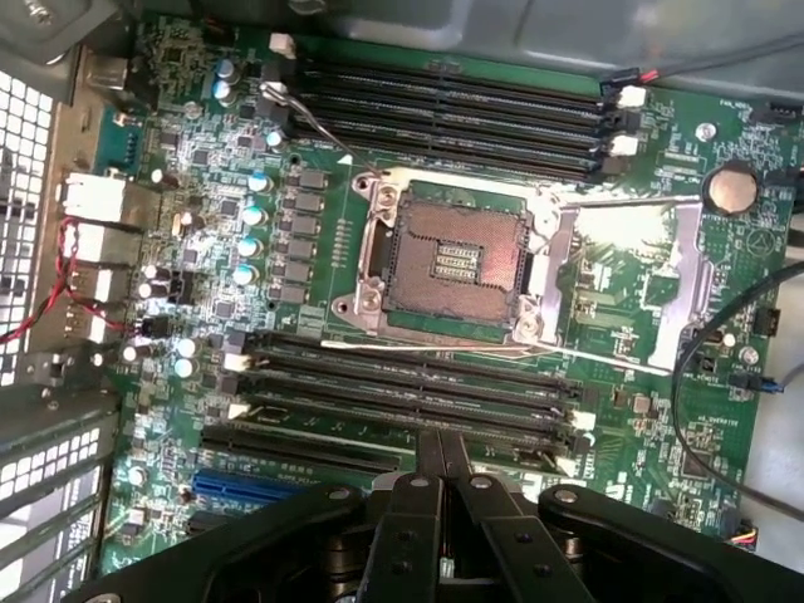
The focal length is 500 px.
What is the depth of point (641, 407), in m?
0.218
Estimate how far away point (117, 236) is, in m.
0.208
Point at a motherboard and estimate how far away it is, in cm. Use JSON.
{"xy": [495, 273], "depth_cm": 21.9}
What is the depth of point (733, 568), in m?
0.078
